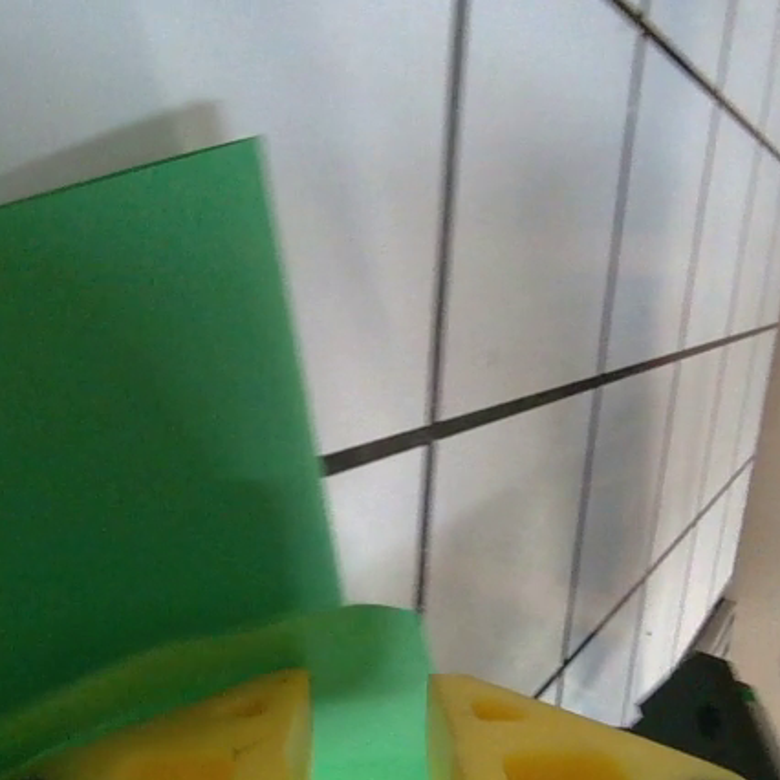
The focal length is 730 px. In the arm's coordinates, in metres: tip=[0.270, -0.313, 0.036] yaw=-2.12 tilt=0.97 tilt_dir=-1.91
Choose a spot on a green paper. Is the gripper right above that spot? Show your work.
Green paper: at (48, 471)
Where the gripper would land: (358, 704)
Error right in the image ≈ -0.026 m
Error up in the image ≈ 0.035 m
Image right, in the arm's axes = (cos(yaw), sin(yaw)) = (cos(-2.12), sin(-2.12)) = (-0.522, -0.853)
Image up, in the arm's axes = (-sin(yaw), cos(yaw)) = (0.853, -0.522)
Move = error right × image right + error up × image up = -0.026 × (-0.522, -0.853) + 0.035 × (0.853, -0.522) = (0.043, 0.004) m
Goal = tip + move = (0.270, -0.313) + (0.043, 0.004) = (0.313, -0.309) m
Distance to move = √(0.043² + 0.004²) = 0.043 m
Lined up (within 0.02 m)? 0.043 ≥ 0.02, so no
